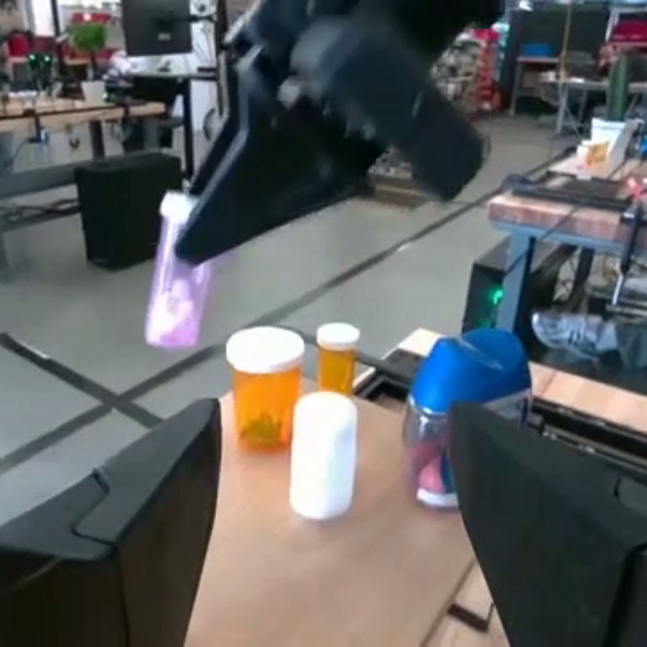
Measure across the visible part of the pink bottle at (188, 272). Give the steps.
Actual size: about 2.3 cm
Endpoints: (155, 268), (211, 275)
Size in pixels = sqrt((211 - 155)^2 + (275 - 268)^2) = 56 px
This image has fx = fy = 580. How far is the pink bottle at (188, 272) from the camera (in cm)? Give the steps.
Distance from the camera = focal length * actual size / size in pixels = 580 * 2.3 / 56 = 23.8 cm
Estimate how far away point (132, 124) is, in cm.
348.3
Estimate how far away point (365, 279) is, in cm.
312.9
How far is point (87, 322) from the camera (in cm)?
261.2
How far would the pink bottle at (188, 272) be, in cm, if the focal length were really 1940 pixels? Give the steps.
Distance from the camera = focal length * actual size / size in pixels = 1940 * 2.3 / 56 = 79.7 cm
